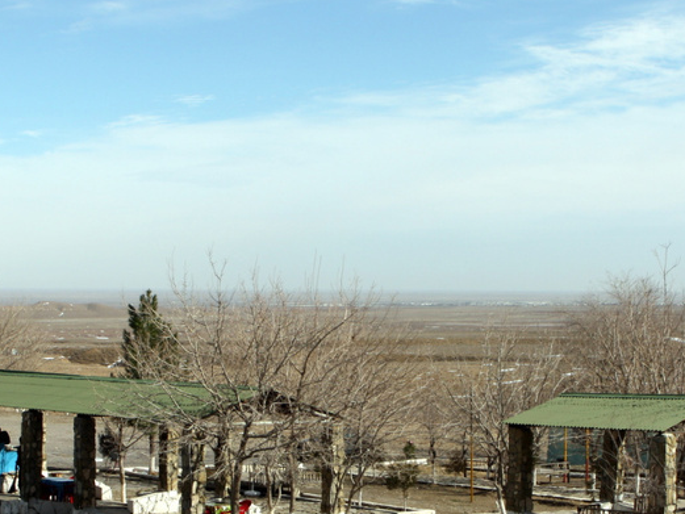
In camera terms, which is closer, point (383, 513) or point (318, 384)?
point (318, 384)

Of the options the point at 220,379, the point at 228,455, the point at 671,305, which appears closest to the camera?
the point at 228,455

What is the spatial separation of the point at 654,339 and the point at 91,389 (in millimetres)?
17554

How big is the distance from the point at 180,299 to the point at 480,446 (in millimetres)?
14134

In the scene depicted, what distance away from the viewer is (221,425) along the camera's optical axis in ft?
62.5

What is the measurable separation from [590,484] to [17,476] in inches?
764

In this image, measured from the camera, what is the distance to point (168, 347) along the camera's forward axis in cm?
2367

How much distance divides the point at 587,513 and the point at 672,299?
632 inches

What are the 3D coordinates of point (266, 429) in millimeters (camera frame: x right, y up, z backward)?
(-1826, -4128, -23044)

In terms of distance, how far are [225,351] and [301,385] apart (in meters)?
4.27

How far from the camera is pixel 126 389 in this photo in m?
22.1

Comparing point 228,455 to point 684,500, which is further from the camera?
point 684,500

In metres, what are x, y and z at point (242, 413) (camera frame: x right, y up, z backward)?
(-1.97, -3.09, -18.99)

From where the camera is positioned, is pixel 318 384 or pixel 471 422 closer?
pixel 318 384

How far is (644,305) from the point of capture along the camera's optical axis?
115 ft

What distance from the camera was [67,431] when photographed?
47.1 m

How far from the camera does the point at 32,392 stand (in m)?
23.9

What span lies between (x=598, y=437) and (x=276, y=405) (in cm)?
1244

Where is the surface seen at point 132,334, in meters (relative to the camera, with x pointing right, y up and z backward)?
(-7.46, -2.77, -34.36)

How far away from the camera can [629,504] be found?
89.9ft

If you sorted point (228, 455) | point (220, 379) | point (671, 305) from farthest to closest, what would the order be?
point (671, 305) > point (220, 379) > point (228, 455)

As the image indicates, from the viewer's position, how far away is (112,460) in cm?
3383

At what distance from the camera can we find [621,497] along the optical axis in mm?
27402
